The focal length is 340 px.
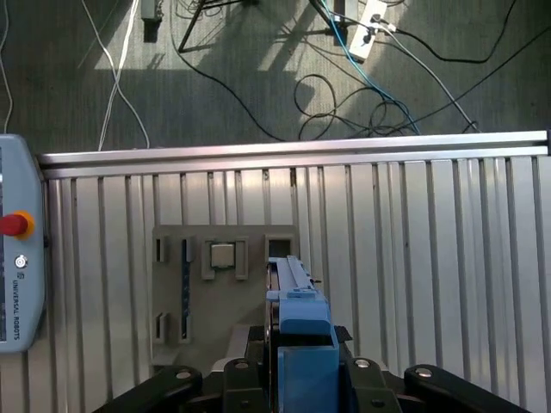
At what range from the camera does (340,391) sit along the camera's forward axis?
0.12 meters

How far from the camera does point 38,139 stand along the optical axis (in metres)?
1.34

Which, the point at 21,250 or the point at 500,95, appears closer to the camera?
the point at 21,250

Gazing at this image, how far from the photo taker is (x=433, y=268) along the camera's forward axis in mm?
497

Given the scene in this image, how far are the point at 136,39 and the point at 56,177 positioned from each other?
108.2 centimetres

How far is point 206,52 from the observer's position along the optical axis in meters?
1.34

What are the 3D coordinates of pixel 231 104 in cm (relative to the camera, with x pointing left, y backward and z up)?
(16.6, -134.5, 41.7)

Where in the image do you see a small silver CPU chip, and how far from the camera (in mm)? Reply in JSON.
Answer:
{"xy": [224, 255], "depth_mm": 476}

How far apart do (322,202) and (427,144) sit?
0.579 feet

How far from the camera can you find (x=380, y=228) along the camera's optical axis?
1.638 feet

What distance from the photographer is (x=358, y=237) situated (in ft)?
1.63

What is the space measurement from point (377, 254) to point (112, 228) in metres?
0.39

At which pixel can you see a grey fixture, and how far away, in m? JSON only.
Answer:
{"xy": [215, 292], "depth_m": 0.482}

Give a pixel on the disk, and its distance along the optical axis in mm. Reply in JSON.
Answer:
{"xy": [304, 325], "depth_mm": 123}

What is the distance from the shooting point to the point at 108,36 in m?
1.34

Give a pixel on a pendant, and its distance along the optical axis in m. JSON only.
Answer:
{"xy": [17, 257], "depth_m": 0.454}

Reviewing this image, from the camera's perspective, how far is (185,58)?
1343 mm

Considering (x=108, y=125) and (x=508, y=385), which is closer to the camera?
(x=508, y=385)

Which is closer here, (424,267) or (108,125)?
(424,267)

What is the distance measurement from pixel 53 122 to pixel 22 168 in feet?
3.50

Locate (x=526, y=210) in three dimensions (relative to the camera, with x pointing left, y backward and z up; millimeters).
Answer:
(-375, -500, 0)
